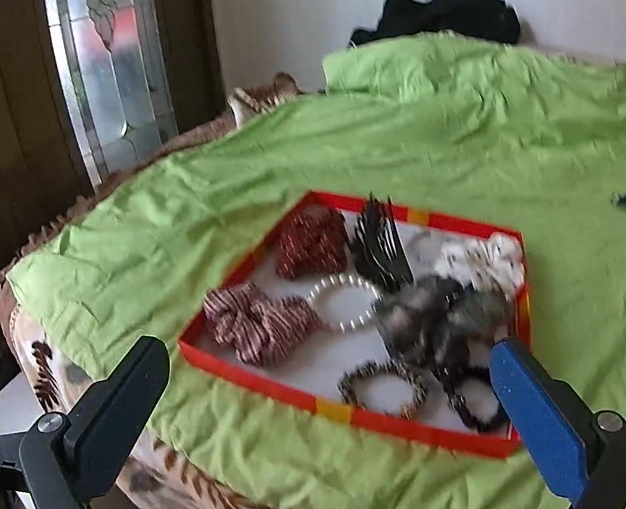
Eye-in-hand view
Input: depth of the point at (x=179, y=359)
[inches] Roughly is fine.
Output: Close to 12 inches.
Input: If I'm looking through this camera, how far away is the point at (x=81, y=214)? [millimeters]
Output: It's 544 millimeters away.
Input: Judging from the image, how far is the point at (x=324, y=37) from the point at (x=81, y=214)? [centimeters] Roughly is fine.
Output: That's roughly 88 centimeters.
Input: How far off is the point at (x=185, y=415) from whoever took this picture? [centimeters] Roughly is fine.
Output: It's roughly 27 centimeters from the lens.
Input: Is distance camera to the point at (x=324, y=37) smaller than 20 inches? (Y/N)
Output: N.
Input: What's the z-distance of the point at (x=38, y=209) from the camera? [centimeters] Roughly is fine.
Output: That's 77 centimeters.
